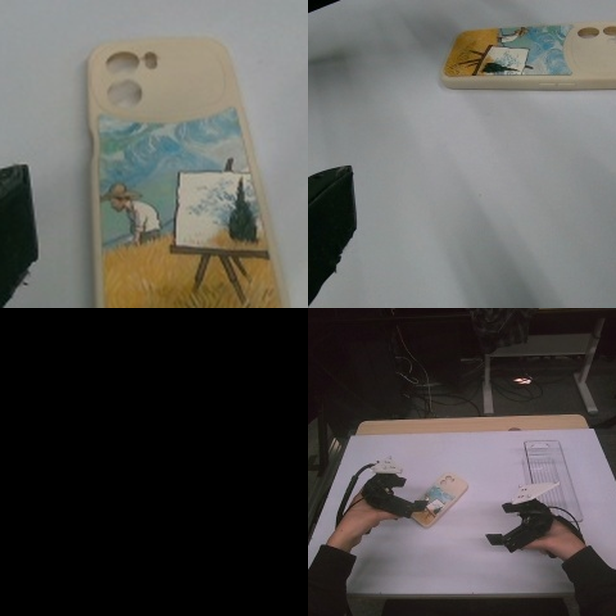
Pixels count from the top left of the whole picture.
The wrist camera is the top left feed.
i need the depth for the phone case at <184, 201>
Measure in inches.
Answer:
7.5 inches
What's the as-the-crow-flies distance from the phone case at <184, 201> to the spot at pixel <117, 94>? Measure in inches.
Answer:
2.9 inches
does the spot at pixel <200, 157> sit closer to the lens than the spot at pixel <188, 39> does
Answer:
yes
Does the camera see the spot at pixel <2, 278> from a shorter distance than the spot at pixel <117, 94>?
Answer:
yes
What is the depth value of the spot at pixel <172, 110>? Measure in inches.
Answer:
8.6 inches
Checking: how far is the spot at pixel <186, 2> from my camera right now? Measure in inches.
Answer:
10.9 inches
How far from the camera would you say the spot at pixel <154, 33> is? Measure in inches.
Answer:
10.3 inches
